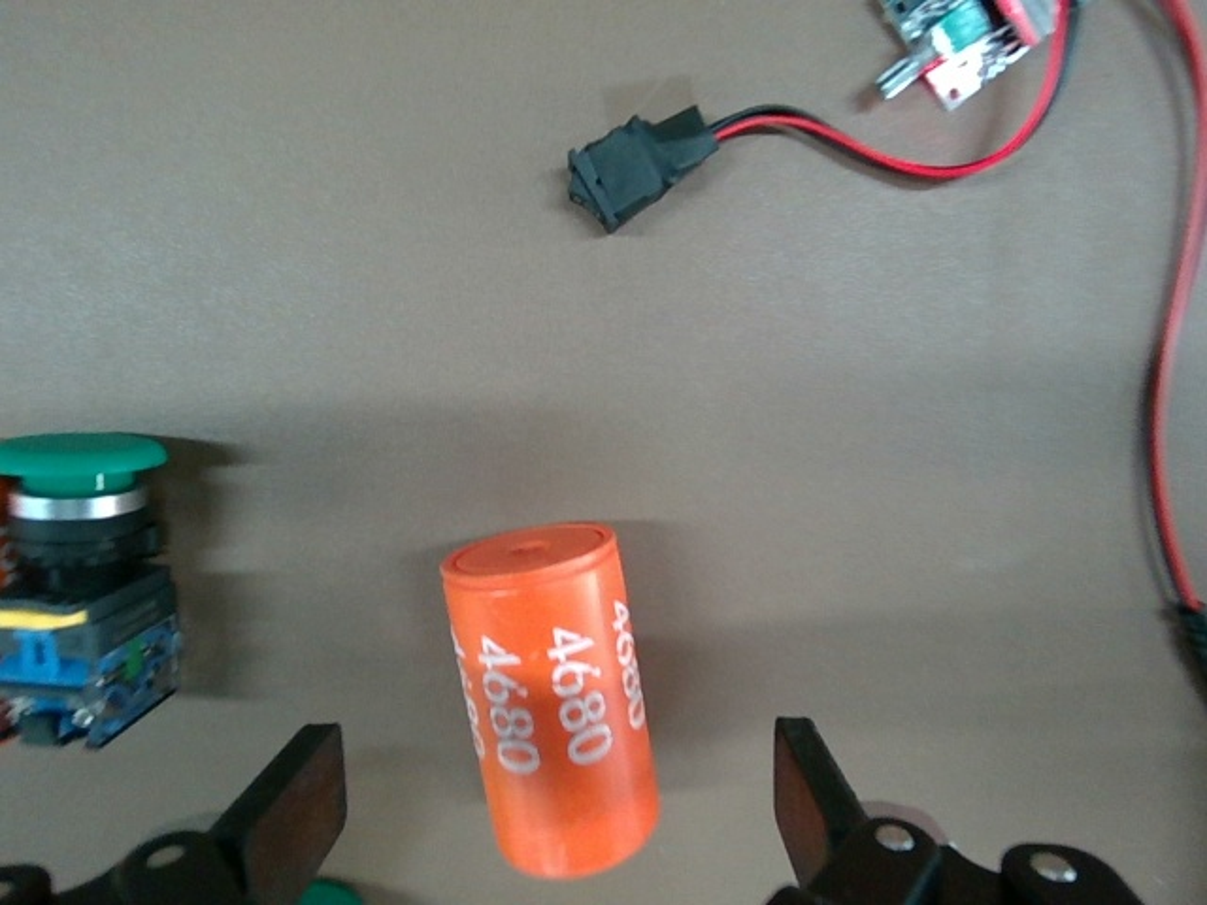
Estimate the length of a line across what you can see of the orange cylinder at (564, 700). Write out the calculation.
Actual size ≈ 4.4 cm
Endpoints: (469, 718), (640, 687)
Apparent size = √((640 − 469)² + (718 − 687)²) = 174 px
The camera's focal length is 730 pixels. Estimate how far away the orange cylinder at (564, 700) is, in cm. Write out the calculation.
Distance = focal length × actual size ÷ apparent size = 730 × 4.4 ÷ 174 = 18.5 cm
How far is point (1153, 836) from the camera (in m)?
0.226
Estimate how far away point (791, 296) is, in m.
0.202
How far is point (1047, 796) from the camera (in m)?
0.224
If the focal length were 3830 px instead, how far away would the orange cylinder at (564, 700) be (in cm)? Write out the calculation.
Distance = focal length × actual size ÷ apparent size = 3830 × 4.4 ÷ 174 = 96.9 cm
